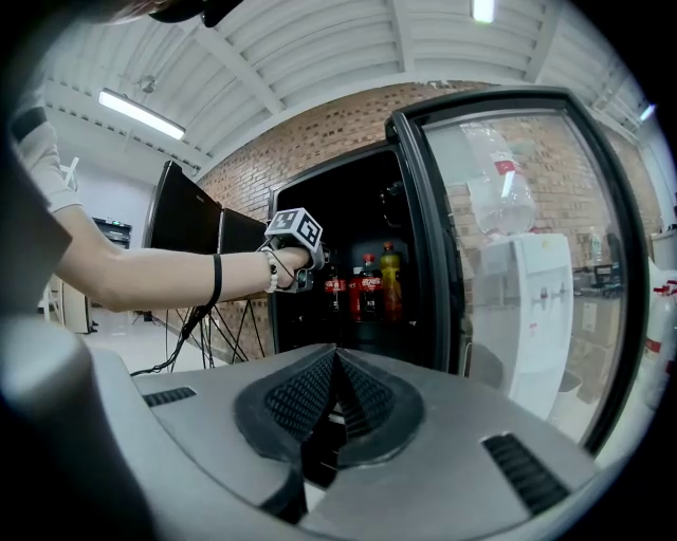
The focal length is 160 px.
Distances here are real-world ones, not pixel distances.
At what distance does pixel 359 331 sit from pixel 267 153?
1.908 metres

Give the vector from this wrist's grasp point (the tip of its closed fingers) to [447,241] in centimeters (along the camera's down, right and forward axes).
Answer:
(-8.8, 15.8, 8.9)

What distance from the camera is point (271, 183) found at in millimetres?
1355

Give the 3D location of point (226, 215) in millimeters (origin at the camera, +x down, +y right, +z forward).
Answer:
(-326, -709, 866)

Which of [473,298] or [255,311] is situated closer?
[473,298]

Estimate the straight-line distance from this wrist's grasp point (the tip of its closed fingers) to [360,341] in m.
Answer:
0.578

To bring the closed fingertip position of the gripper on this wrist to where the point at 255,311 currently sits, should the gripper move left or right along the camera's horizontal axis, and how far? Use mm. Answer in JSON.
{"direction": "left", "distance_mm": 738}

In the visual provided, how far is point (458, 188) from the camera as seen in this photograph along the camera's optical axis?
20.2cm

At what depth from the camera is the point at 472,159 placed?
179 millimetres

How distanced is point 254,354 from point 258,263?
1478 millimetres

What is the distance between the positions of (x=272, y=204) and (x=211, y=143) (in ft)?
9.737

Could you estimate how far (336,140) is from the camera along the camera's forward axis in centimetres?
115.6

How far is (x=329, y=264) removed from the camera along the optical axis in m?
0.380

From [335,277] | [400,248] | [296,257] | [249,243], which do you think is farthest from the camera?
[249,243]

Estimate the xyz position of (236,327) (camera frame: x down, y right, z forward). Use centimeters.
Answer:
(60.6, -102.0, 137.7)

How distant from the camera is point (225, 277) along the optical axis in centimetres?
20.0

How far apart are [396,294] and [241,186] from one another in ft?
6.287

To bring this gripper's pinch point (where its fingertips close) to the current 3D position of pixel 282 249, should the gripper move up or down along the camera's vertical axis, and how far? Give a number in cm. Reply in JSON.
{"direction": "up", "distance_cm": 8.4}

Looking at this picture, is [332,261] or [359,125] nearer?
[332,261]

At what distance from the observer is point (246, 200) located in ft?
4.785

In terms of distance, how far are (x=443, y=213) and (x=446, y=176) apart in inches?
2.83

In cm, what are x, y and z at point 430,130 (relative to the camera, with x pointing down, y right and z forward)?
(-24.7, 16.5, 21.3)

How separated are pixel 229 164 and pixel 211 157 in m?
0.817

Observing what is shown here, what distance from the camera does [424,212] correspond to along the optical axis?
0.200 metres

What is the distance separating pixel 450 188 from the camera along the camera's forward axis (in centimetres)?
20.8

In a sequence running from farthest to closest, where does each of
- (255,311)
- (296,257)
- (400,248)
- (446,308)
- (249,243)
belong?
(255,311) > (249,243) > (400,248) > (296,257) > (446,308)

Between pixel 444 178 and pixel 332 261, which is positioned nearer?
pixel 444 178
